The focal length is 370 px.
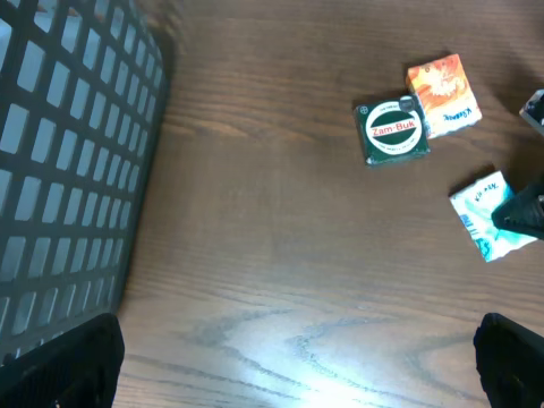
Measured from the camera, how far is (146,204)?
414mm

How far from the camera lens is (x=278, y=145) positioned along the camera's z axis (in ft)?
1.32

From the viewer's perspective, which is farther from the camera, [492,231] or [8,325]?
[492,231]

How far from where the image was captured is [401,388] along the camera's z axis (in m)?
0.36

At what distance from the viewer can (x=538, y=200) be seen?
29.0 cm

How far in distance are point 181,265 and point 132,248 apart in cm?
5.9

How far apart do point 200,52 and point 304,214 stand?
8.78 inches

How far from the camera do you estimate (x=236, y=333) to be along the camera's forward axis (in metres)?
0.39

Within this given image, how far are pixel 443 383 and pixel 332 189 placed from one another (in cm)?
22.3

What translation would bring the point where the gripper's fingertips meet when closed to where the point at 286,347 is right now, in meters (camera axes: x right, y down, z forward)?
(0.010, 0.113, 0.281)

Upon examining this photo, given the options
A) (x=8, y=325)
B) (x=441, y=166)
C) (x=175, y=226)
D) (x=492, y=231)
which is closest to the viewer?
(x=8, y=325)

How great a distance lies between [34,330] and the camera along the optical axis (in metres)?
0.25

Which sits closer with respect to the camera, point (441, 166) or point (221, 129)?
point (441, 166)

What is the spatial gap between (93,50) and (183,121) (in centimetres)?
16.4

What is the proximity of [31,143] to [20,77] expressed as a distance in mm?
36

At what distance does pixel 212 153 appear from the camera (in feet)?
1.35

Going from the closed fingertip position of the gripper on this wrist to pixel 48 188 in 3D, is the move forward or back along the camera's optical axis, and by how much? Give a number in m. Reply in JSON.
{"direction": "forward", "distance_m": 0.142}

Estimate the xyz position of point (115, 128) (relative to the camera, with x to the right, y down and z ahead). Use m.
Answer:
(-0.127, -0.061, 0.307)

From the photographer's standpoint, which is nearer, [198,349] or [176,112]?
[198,349]

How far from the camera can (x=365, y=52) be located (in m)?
0.40

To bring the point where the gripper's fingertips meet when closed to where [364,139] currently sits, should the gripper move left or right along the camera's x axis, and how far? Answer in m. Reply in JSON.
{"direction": "right", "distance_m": 0.088}

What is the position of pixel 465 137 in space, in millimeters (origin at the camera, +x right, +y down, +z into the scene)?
(206, -71, 378)

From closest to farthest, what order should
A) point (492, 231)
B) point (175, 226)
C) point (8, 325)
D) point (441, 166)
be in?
point (8, 325) < point (492, 231) < point (441, 166) < point (175, 226)

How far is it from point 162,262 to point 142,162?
10.9 cm

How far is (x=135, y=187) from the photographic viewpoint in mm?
371

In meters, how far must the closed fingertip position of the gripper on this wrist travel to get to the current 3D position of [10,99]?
0.19

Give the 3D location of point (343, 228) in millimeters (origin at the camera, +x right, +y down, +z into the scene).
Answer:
(76, 25, 383)
